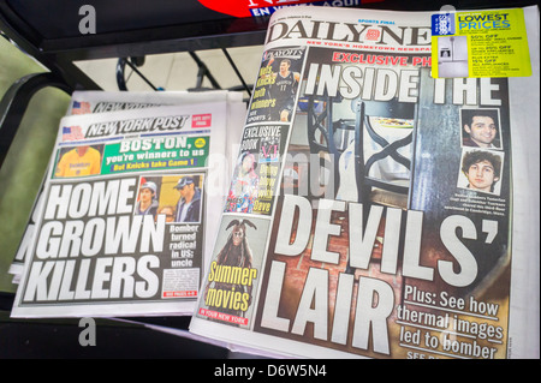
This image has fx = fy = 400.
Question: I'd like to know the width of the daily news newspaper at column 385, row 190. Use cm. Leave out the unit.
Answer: 27.0

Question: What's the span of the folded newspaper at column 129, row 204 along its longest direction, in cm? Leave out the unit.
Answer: 30.4

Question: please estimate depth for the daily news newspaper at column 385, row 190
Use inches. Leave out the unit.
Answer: 13.4

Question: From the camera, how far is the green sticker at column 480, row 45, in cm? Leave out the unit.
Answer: 36.2

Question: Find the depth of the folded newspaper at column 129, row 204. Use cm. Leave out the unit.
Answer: 43.9

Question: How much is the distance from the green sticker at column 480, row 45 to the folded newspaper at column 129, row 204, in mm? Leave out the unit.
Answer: 385

